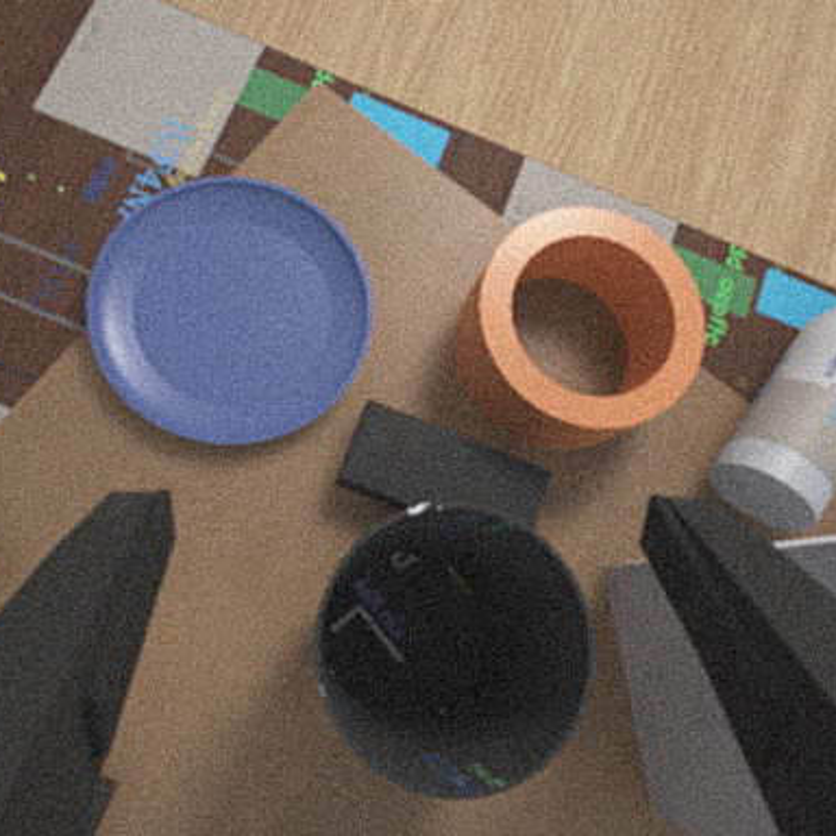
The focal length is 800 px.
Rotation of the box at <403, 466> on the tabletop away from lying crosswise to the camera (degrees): 20
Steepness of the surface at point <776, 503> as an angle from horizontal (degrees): 90
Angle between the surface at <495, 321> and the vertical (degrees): 89
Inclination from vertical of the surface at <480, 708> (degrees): 6
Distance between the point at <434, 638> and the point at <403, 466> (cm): 8
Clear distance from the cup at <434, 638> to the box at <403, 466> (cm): 1
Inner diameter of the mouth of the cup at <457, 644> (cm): 9
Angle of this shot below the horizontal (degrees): 73
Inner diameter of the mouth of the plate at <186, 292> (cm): 13
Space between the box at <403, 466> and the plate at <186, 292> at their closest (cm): 1
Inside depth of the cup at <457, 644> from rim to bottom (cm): 10
